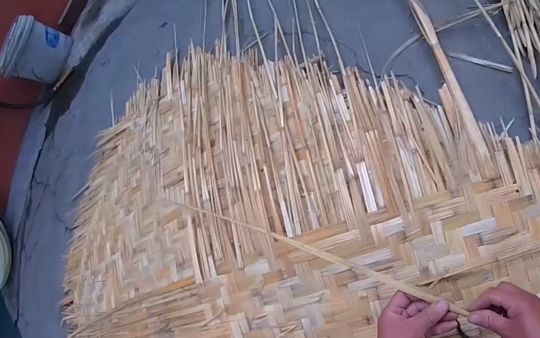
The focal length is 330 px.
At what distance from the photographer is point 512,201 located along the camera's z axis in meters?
0.414

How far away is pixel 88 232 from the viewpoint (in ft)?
3.148

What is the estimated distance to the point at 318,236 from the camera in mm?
548

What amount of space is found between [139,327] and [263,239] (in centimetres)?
46.3

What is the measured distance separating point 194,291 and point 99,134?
67.5 cm

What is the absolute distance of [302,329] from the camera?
0.531 meters

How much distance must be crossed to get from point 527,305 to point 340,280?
1.017 feet

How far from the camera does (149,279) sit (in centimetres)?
76.0

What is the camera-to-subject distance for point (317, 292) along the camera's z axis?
20.99 inches

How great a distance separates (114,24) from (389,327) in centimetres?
174.7

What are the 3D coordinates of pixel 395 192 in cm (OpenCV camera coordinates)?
(20.1, 3.7, 50.5)

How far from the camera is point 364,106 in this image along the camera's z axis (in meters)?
0.574

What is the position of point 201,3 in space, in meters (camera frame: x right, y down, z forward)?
(-0.270, -0.555, 1.009)

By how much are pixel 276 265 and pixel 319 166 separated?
194mm

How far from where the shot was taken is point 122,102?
103.4 cm

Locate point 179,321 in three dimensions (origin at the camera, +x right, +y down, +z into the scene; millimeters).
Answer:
(-225, 320, 678)

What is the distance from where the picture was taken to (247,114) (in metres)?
0.714

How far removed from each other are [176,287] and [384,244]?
1.570 feet
